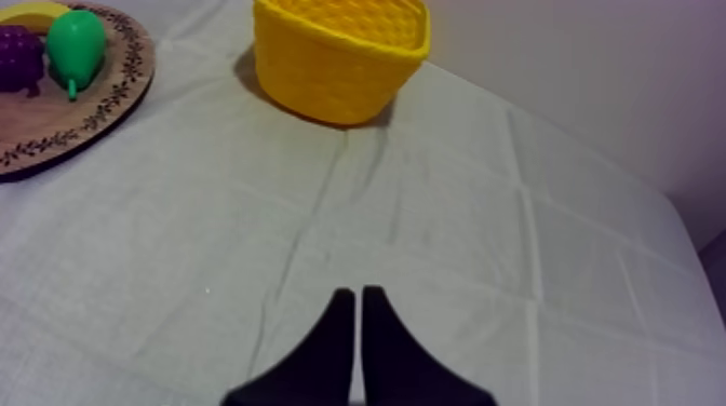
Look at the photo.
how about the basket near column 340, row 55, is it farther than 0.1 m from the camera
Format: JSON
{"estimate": true}

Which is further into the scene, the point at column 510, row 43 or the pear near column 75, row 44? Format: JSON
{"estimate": "point at column 510, row 43"}

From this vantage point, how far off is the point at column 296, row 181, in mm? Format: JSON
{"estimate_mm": 356}

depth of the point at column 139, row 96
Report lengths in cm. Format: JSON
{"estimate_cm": 33.5}

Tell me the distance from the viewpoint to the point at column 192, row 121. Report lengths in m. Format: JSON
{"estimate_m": 0.353}

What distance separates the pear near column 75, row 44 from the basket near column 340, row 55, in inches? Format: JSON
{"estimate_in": 9.8}

